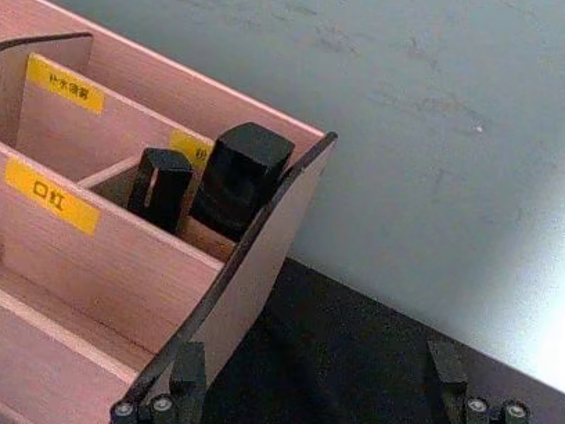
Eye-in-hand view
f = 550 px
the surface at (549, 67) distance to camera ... 349 millimeters
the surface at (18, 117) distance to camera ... 306 millimeters
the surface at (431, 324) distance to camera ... 452 millimeters
